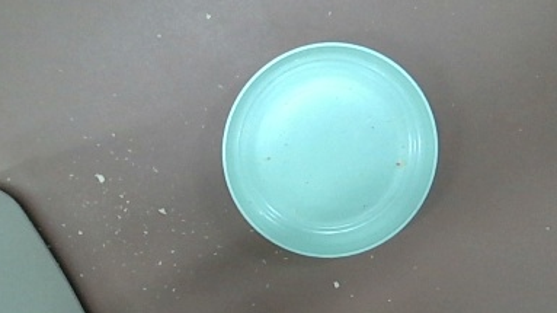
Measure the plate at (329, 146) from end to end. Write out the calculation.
True size: about 19.9 cm
Edges: (330, 42), (330, 256)
Size in pixels = 256 - 42 = 214 px
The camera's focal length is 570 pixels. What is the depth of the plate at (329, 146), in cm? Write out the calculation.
Depth = focal length * true size / size in pixels = 570 * 19.9 / 214 = 53.0 cm
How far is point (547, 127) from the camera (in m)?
0.544
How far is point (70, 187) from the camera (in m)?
0.533
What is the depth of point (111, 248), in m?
0.549
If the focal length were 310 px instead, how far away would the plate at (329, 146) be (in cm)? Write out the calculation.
Depth = focal length * true size / size in pixels = 310 * 19.9 / 214 = 28.8 cm
